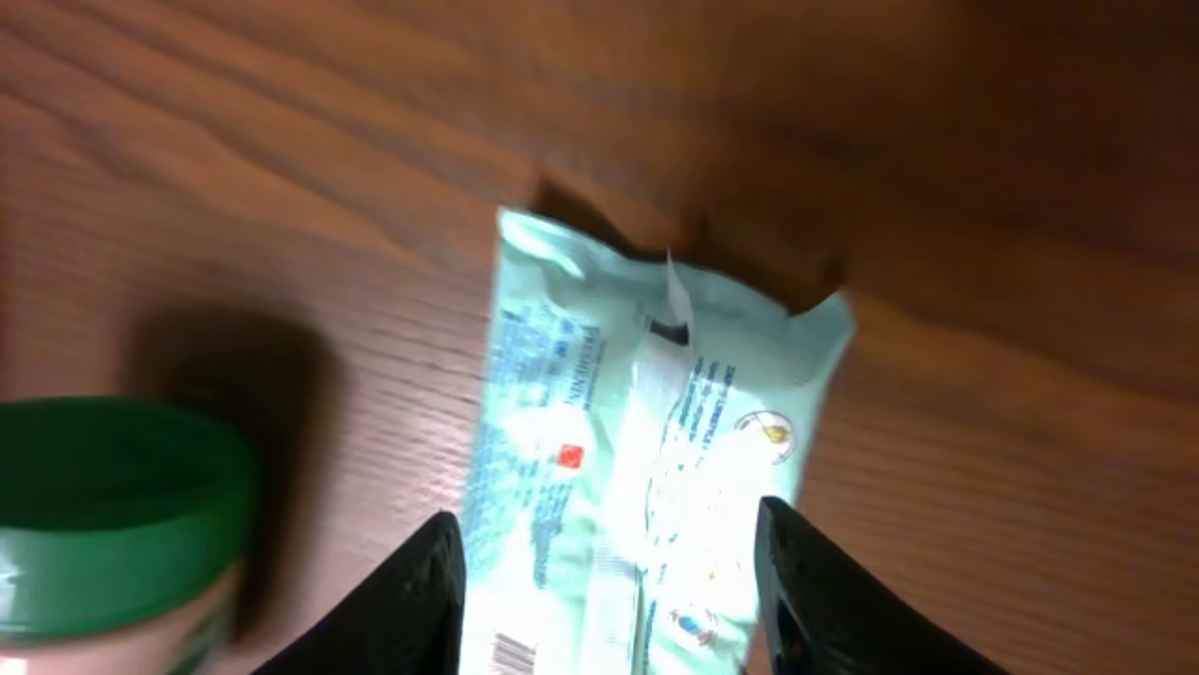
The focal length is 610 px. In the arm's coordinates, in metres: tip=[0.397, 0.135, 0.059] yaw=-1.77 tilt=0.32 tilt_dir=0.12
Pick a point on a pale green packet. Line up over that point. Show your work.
Pale green packet: at (660, 374)
Spot straight below the gripper: (614, 465)
Gap right in the image ≈ 0.010 m
Gap up in the image ≈ 0.021 m
Image right, in the arm's axes = (cos(yaw), sin(yaw)) = (cos(-1.77), sin(-1.77)) = (-0.198, -0.980)
Image up, in the arm's axes = (-sin(yaw), cos(yaw)) = (0.980, -0.198)
Move = gap right · image right + gap up · image up = 0.010 · (-0.198, -0.980) + 0.021 · (0.980, -0.198) = (0.019, -0.014) m
Target = tip + move = (0.397, 0.135) + (0.019, -0.014) = (0.416, 0.121) m
Length of the move = √(0.019² + (-0.014)²) = 0.024 m
Lined up already (within 0.02 m)? 0.024 ≥ 0.02, so no
